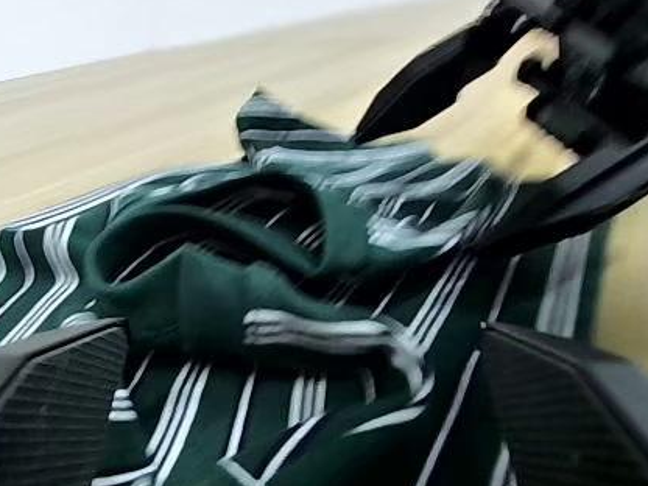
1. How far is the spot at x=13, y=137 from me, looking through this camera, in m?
Maybe 0.421m.
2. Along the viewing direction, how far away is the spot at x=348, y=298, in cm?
Roughly 20.3cm from the viewpoint.
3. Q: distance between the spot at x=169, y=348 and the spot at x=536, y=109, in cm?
Close to 20.4cm.
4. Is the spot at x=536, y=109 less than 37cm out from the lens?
Yes.
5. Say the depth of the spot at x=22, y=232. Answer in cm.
It's roughly 22.3cm from the lens.
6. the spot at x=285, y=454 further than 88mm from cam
Yes.
